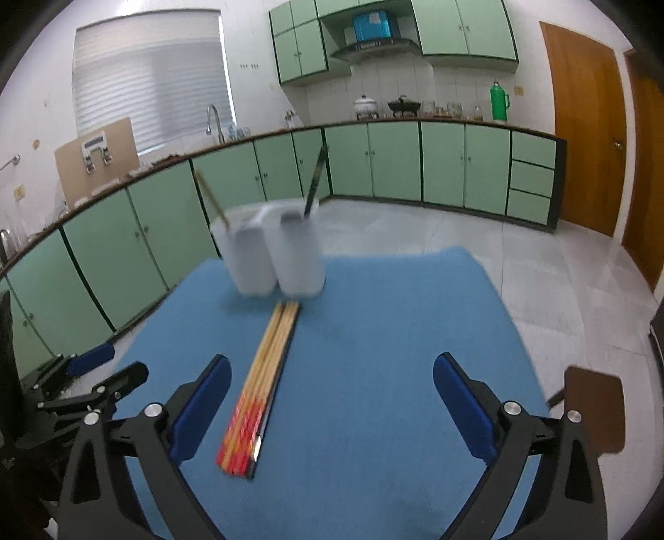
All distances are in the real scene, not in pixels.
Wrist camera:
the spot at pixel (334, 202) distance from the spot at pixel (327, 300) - 221.9 cm
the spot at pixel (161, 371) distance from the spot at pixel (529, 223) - 226.1 cm
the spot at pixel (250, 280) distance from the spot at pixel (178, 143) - 195.3 cm
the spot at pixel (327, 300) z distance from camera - 35.3 cm
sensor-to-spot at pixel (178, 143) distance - 153.6 cm
